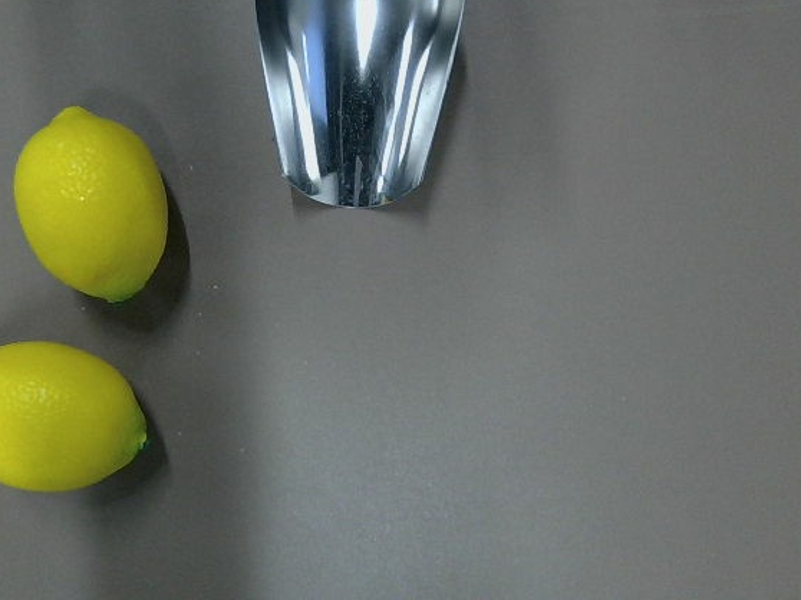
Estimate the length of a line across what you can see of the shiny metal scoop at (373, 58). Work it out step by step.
True size: about 9.1 cm
Endpoints: (263, 58), (452, 58)
Size in the image = 452 - 263 = 189 px
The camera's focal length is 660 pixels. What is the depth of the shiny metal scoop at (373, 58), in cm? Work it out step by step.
Depth = focal length * true size / size in the image = 660 * 9.1 / 189 = 31.8 cm
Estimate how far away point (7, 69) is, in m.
0.353
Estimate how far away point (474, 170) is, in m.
0.349
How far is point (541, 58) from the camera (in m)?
0.346
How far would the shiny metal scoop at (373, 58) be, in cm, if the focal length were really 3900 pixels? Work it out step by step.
Depth = focal length * true size / size in the image = 3900 * 9.1 / 189 = 187.8 cm
